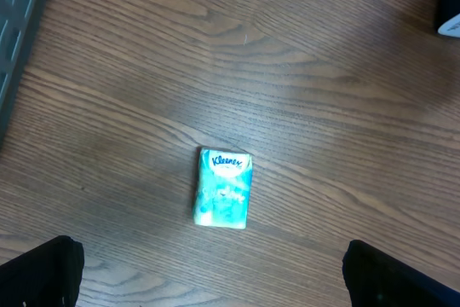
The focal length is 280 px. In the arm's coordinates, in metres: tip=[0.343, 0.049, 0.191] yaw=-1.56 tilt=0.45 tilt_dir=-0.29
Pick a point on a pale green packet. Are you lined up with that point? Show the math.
Pale green packet: pixel (225, 165)
Where the gripper would land: (183, 181)
Error right in the picture ≈ 0.039 m
Error up in the picture ≈ 0.019 m
Picture right, in the arm's axes = (cos(yaw), sin(yaw)) = (cos(-1.56), sin(-1.56)) = (0.011, -1.000)
Picture up, in the arm's axes = (-sin(yaw), cos(yaw)) = (1.000, 0.011)
Move = error right × picture right + error up × picture up = 0.039 × (0.011, -1.000) + 0.019 × (1.000, 0.011) = (0.019, -0.039) m
Target = tip + move = (0.343, 0.049) + (0.019, -0.039) = (0.362, 0.010) m
Length of the move = √(0.019² + (-0.039)²) = 0.043 m
Lined up (within 0.02 m)? 0.043 ≥ 0.02, so no
